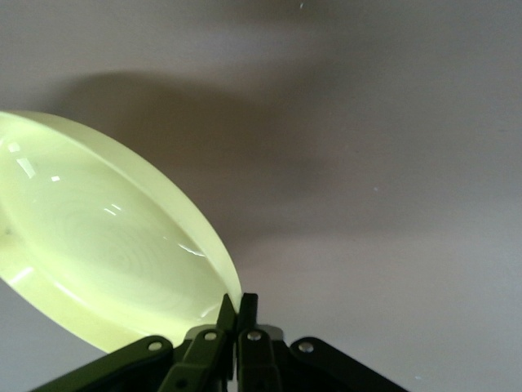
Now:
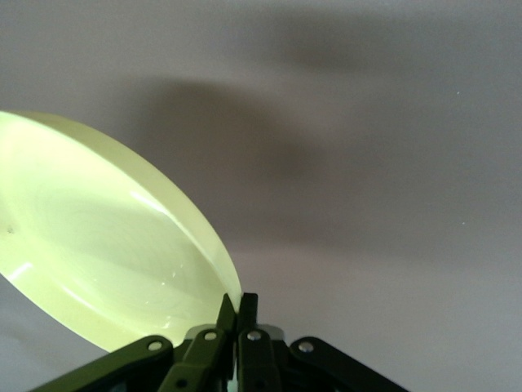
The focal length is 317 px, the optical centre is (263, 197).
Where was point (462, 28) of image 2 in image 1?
out of view
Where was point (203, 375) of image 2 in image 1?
on the gripper
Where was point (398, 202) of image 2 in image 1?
[284, 182]
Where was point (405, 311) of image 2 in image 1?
[344, 302]
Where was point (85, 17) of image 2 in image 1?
out of view
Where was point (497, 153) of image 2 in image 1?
[393, 91]
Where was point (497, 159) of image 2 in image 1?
[396, 100]
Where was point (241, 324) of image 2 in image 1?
on the gripper
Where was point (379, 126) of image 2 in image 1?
[215, 84]
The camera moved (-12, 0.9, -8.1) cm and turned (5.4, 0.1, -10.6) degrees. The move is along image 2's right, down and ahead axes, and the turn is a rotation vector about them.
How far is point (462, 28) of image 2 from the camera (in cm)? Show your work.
Match in image 1: out of view, so can't triangulate
Depth by eye ≈ 23.1 cm
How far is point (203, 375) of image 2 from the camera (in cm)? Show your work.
Match in image 1: it moves with the camera, so can't triangulate
Depth by eye ≈ 8.9 cm
